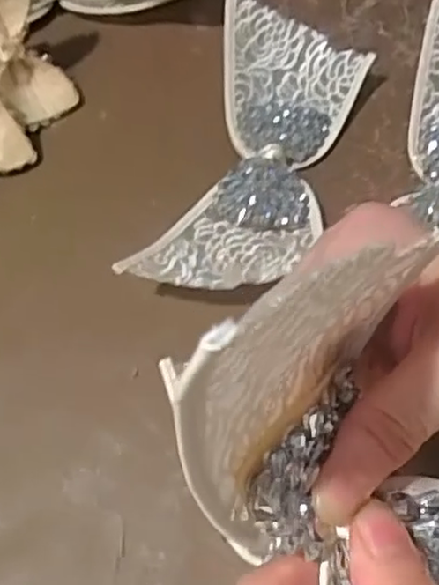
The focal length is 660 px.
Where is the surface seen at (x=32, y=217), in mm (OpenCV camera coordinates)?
(-111, -41, 424)

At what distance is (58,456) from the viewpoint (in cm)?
34.3

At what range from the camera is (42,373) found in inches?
14.49

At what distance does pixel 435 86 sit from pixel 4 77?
0.857 feet

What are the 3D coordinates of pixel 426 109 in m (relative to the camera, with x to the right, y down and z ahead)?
(0.129, -0.108, 0.426)

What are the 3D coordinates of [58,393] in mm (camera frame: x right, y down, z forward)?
(-87, 57, 362)

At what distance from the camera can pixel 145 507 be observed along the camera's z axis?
0.33 m

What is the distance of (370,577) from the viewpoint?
0.16 metres

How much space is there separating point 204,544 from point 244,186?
205mm

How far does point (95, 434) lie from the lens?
34.8cm

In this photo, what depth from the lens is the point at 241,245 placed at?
0.39m

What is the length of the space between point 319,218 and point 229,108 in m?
0.10

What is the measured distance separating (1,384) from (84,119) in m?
0.18

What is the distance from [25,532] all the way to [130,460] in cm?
6.4

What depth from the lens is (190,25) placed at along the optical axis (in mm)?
482

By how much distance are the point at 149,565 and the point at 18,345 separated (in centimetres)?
14.4

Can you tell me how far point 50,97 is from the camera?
0.45 m

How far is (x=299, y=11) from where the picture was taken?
0.48 meters
